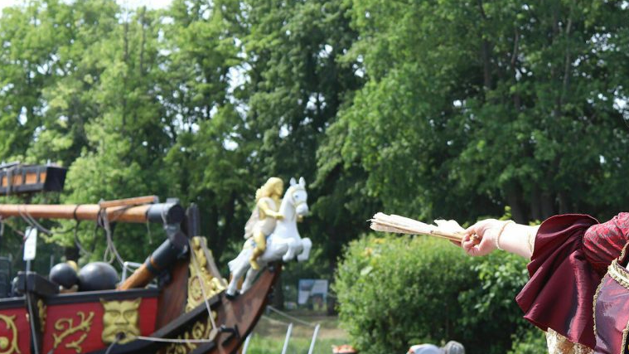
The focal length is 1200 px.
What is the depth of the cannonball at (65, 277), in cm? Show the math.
Endpoints: (48, 275), (78, 275)
True span ≈ 31.0 cm
Span in the image = 78 - 48 = 30 px
Distance from the camera = focal length × true span / span in the image = 1200 × 31.0 / 30 = 1240.0 cm
